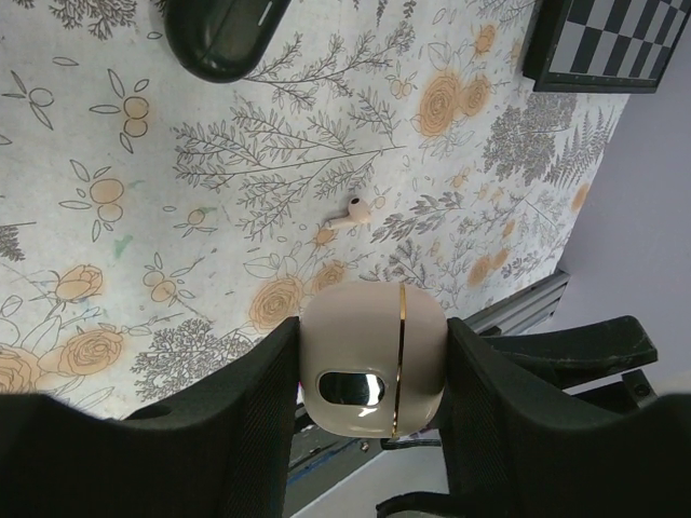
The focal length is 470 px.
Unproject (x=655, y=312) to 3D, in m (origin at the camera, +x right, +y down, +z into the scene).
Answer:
(0.449, 0.077, 0.631)

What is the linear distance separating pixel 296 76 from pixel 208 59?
6.1 cm

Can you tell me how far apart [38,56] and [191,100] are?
55 mm

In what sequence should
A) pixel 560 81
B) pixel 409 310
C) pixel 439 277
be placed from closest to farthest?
pixel 409 310 < pixel 560 81 < pixel 439 277

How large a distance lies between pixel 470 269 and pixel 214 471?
1.405 ft

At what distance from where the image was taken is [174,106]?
202mm

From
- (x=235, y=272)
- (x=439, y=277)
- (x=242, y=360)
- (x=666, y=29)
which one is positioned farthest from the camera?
(x=666, y=29)

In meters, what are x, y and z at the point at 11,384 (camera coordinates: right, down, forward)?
(-0.146, 0.055, 0.214)

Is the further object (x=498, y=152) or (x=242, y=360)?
(x=498, y=152)

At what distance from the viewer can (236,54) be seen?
18.4 cm

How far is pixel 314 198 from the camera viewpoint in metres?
0.279

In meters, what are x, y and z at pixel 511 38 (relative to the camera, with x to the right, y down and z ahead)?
(0.122, -0.162, 0.332)

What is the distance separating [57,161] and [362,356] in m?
0.142

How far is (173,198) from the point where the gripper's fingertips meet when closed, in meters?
0.125

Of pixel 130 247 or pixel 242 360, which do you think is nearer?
pixel 242 360

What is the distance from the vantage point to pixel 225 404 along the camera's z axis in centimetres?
7.9

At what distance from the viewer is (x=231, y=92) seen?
21.6 centimetres

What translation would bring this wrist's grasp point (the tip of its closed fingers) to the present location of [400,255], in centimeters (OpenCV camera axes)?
(3.4, -2.3, 21.9)

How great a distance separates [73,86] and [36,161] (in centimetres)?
3.1

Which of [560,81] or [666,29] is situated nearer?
[560,81]

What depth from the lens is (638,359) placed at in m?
0.183

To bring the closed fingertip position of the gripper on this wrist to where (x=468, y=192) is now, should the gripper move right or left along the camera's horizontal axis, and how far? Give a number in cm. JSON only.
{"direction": "right", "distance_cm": 9.5}

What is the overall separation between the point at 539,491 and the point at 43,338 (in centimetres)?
22.1

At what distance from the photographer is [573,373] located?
183 mm

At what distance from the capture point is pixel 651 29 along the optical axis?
443 mm

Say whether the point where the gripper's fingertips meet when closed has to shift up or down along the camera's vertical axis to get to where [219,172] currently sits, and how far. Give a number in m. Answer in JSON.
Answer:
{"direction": "up", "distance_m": 0.062}

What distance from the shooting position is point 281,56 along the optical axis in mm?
223
